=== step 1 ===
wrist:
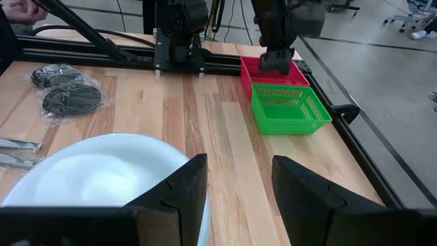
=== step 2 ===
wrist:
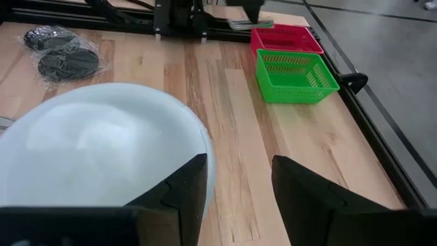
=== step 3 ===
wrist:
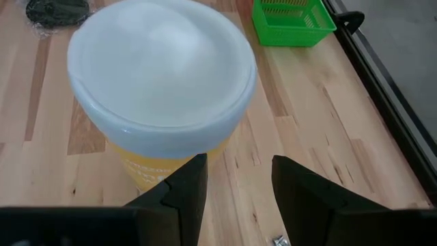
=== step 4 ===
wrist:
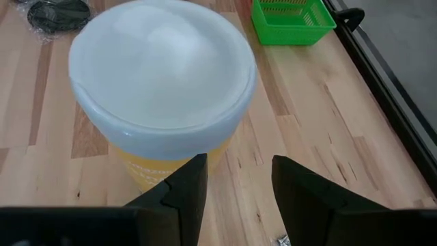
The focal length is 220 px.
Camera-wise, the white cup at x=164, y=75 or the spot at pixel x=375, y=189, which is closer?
the white cup at x=164, y=75

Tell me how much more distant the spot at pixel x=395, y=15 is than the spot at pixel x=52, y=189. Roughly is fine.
203 centimetres

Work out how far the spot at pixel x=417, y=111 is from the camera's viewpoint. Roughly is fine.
169 centimetres

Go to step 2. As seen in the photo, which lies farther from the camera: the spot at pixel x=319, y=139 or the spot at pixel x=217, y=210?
the spot at pixel x=319, y=139

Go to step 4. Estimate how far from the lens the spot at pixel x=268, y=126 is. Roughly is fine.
37 centimetres

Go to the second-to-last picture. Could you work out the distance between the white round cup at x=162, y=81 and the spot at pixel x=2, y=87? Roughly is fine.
35 centimetres

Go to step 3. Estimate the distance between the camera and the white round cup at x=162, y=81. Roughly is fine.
12 centimetres

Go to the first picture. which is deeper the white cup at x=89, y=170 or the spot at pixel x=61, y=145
the spot at pixel x=61, y=145

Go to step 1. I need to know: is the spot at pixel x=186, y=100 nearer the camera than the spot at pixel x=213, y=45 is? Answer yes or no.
yes

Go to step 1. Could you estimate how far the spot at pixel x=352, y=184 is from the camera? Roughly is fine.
43 centimetres

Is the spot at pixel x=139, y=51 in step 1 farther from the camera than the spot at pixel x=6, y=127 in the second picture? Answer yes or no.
yes

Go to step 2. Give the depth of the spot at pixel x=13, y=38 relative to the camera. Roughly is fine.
43 centimetres

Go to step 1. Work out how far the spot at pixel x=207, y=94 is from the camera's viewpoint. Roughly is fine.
53 centimetres

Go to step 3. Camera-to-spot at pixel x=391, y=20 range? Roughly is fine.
230 centimetres

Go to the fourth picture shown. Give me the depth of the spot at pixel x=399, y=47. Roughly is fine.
205 centimetres

